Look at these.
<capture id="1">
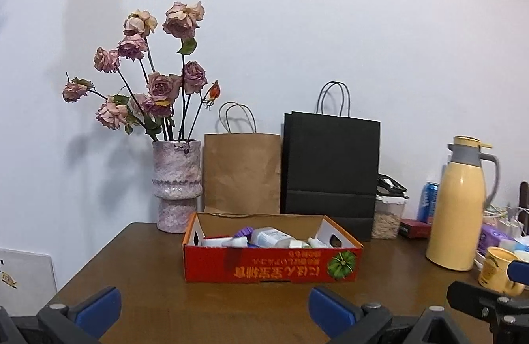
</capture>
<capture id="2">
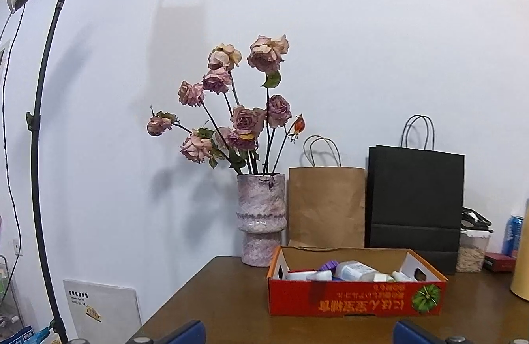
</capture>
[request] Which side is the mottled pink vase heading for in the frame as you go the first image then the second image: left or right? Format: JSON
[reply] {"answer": "right"}
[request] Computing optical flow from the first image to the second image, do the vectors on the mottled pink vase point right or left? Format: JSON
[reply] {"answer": "right"}
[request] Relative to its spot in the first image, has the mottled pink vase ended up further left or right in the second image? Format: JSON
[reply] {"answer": "right"}
